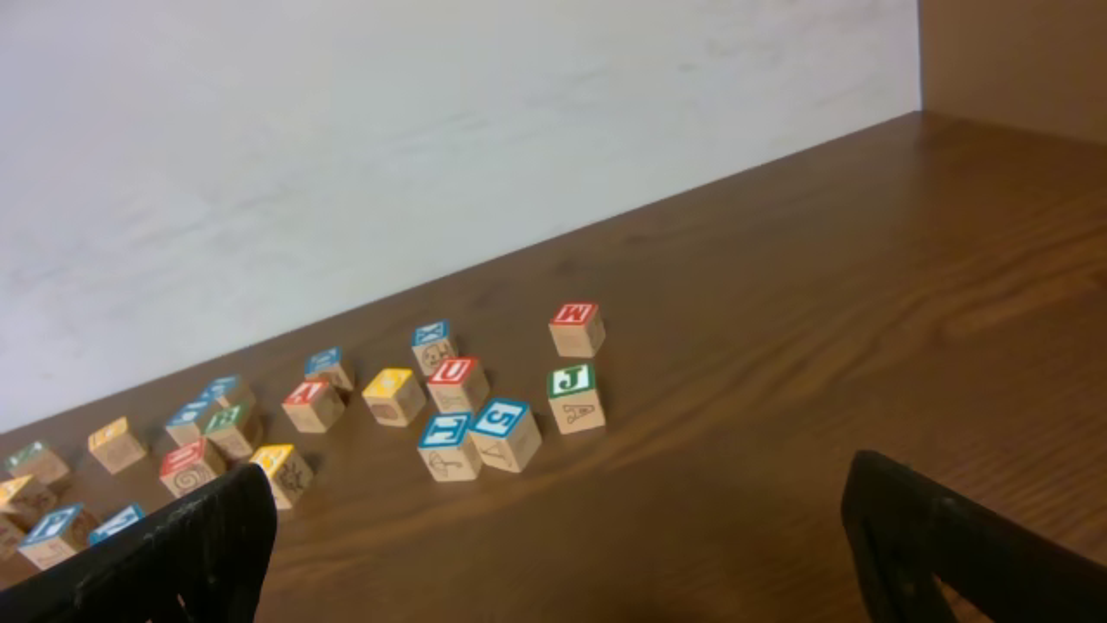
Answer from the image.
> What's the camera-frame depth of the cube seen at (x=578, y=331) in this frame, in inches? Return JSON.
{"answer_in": 16.1}
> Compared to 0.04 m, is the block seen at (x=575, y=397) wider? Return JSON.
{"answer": false}
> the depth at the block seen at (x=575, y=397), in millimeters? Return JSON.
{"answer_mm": 343}
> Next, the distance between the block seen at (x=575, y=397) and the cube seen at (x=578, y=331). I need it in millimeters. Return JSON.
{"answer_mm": 77}
